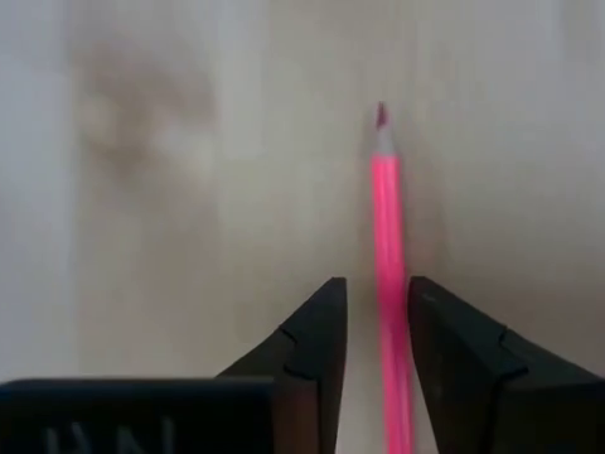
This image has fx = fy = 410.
Query: Can you tell me the distance from the gripper's fingers to the pink pencil at <386, 227> in inches?
Result: about 0.8 in
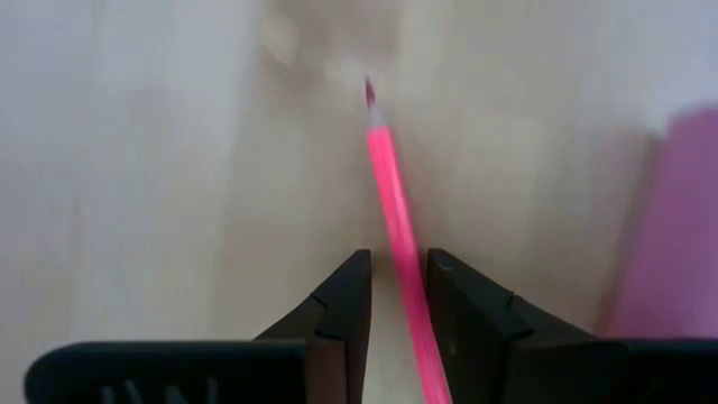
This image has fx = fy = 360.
Query: Can you tell me the distance from the gripper's fingers to the pink pencil at <394, 219> in inches?
Result: about 0.6 in
